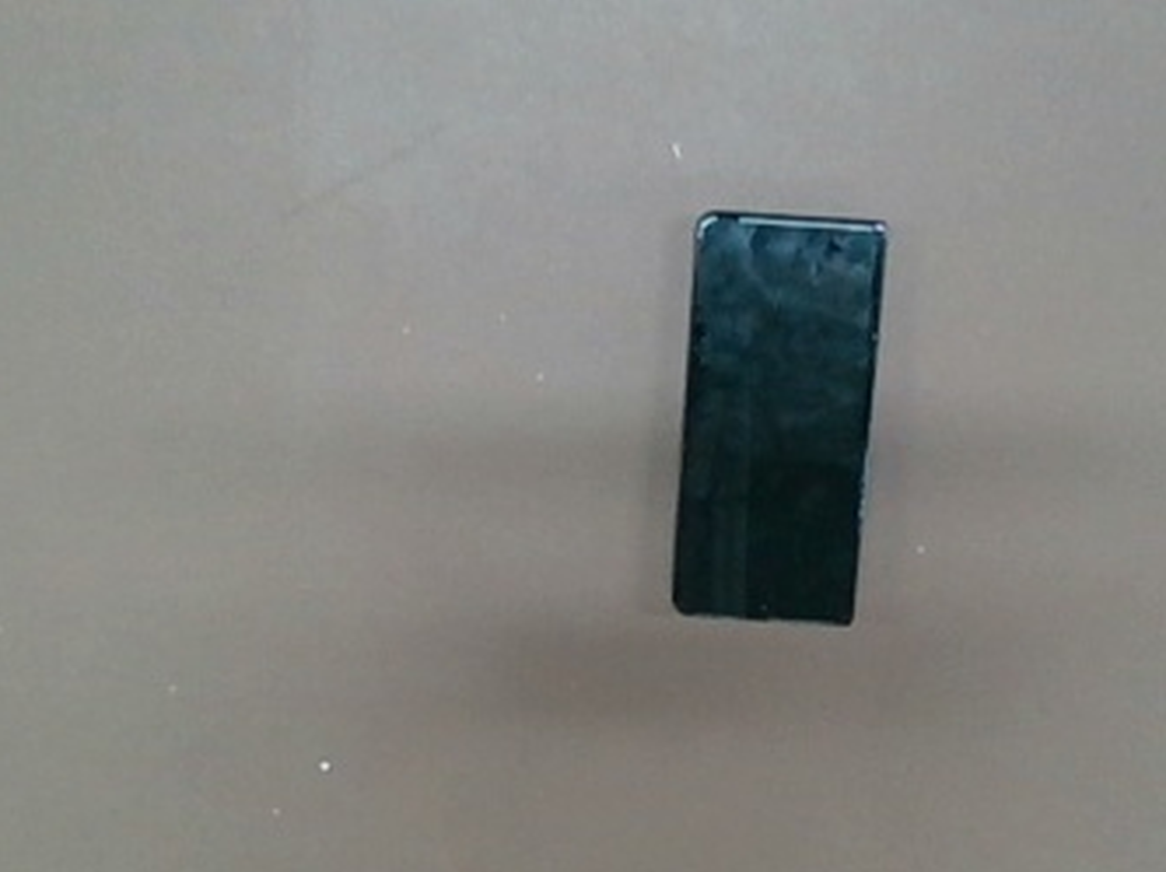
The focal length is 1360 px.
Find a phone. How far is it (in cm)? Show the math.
Location: (786, 302)
Edges: (765, 616), (791, 218)
Size in pixels = √((791 - 765)² + (616 - 218)²) = 399 px
True size ≈ 15.4 cm
Depth = focal length · true size / size in pixels = 1360 · 15.4 / 399 = 52.5 cm
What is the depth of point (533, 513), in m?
0.535
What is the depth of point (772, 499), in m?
0.526
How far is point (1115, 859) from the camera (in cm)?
55.7
